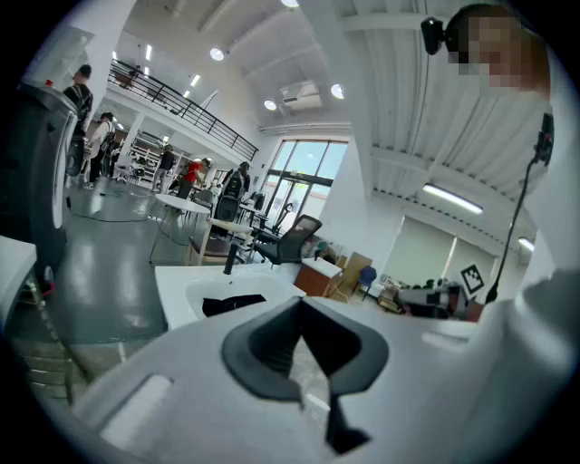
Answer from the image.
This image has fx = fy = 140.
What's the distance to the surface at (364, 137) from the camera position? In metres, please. 1.73 m.
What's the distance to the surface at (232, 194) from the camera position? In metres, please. 2.20 m.
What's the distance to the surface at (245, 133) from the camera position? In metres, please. 5.47 m.
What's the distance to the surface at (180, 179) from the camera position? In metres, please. 2.63 m.
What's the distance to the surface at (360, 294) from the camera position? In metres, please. 3.46 m.
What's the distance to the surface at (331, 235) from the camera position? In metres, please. 4.22 m.
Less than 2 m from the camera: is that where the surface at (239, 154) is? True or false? False.
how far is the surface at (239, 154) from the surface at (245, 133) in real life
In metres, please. 1.12 m.
